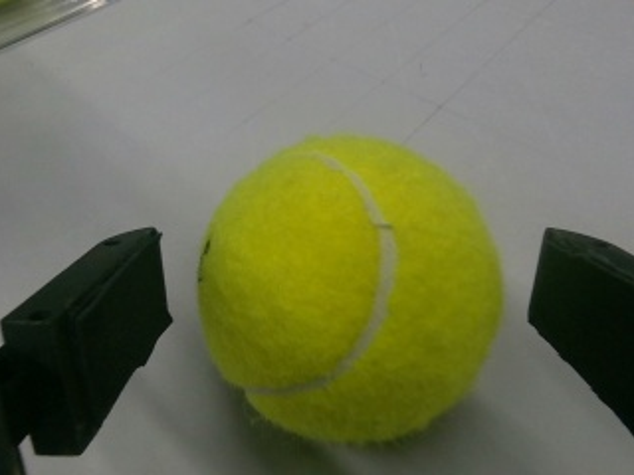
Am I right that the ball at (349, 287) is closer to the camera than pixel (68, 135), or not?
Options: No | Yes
Yes
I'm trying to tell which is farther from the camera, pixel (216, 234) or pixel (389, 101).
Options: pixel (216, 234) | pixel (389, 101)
pixel (389, 101)
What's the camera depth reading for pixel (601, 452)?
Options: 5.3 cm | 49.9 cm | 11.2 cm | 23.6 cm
11.2 cm
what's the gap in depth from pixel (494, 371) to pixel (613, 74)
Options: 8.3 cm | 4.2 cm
8.3 cm
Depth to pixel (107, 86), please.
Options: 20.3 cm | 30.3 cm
20.3 cm
